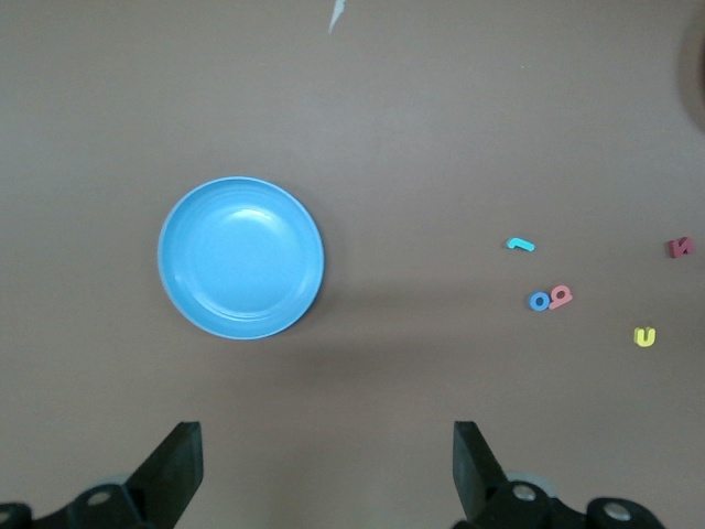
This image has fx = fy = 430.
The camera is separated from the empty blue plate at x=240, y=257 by 52.8 cm.
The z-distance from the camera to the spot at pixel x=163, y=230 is 50.1 cm.
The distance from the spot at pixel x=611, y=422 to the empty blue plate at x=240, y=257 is 54.3 cm.
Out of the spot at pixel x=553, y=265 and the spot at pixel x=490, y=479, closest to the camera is the spot at pixel x=490, y=479.
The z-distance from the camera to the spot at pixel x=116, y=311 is 54.5 cm.
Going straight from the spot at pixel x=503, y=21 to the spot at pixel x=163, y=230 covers 47.1 cm.
